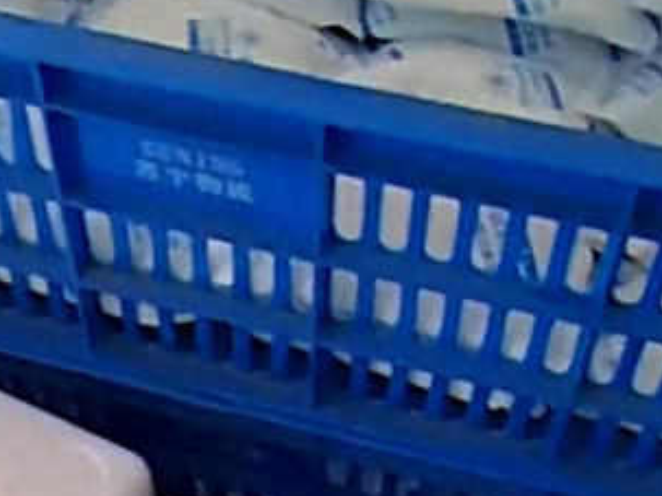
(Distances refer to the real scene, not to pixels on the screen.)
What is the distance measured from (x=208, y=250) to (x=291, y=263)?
0.035 metres

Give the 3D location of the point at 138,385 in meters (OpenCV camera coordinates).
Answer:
(-0.084, 0.060, 0.532)

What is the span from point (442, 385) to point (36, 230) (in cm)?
17.6

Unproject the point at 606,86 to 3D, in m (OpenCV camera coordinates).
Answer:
(0.135, -0.079, 0.610)

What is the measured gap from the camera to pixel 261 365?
0.511 metres

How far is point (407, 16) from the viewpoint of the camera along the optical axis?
0.648 m

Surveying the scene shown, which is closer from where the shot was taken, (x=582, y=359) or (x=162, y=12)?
(x=582, y=359)

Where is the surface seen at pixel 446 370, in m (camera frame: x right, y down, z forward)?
(0.046, 0.048, 0.485)

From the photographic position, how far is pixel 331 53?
2.105ft

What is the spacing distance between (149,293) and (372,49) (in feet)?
0.712

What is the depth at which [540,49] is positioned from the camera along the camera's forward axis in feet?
2.103

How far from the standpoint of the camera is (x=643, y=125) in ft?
1.934

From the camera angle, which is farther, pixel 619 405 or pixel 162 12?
pixel 162 12

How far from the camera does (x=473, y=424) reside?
496mm

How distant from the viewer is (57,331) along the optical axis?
0.531m

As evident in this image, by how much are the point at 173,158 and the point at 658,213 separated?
169 millimetres

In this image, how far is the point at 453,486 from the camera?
535 mm

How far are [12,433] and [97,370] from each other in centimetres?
5.0

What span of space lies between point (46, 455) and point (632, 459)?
0.774 feet

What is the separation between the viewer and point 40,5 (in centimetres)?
66.3
